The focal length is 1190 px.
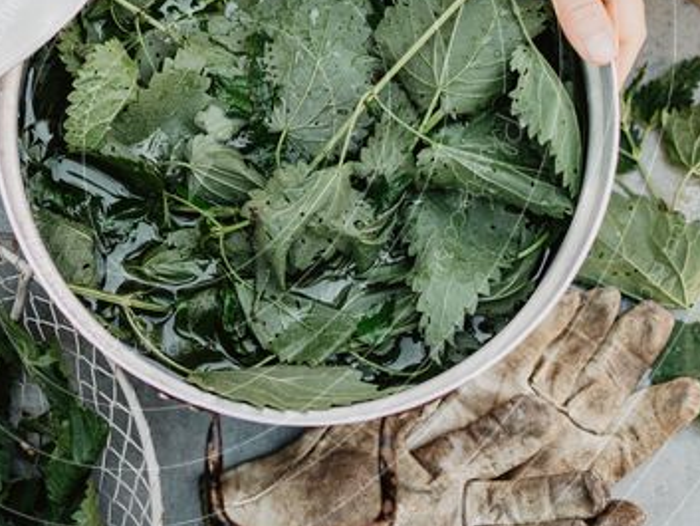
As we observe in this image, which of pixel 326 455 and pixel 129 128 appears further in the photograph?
pixel 326 455

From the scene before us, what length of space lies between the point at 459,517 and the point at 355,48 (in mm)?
208

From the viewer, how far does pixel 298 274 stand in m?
0.47

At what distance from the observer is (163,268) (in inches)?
18.4

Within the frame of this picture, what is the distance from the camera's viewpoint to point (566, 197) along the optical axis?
0.46 m

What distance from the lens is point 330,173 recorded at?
45cm

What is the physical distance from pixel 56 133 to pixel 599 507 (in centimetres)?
27

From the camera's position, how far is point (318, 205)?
1.47ft

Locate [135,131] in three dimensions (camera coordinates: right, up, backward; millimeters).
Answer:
(-81, 49, -442)

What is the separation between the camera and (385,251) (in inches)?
18.8

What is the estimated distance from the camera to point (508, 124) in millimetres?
467

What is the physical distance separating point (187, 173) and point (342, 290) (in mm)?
78

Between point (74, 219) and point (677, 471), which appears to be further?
point (677, 471)

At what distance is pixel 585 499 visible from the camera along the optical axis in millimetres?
521

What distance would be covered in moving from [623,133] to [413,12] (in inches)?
5.6

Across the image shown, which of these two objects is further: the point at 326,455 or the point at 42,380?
the point at 326,455

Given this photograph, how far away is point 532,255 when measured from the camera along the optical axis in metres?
0.47

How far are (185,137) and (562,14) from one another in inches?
5.7

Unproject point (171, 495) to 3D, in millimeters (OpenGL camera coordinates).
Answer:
(-82, -106, -543)

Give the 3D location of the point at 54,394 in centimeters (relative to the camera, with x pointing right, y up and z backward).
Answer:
(-11, -5, -45)

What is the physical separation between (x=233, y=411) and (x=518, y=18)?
0.18m
